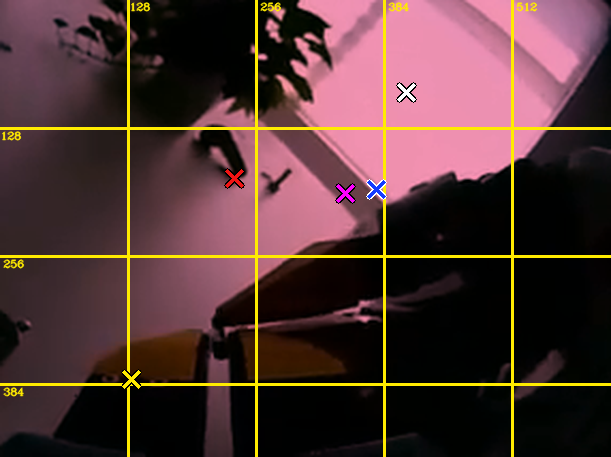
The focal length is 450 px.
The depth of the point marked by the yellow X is 0.10 meters.
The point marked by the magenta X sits 2.49 meters from the camera.
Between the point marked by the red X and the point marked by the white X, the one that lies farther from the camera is the point marked by the white X.
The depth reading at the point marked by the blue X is 2.46 meters.
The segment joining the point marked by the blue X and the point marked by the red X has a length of 1.68 meters.
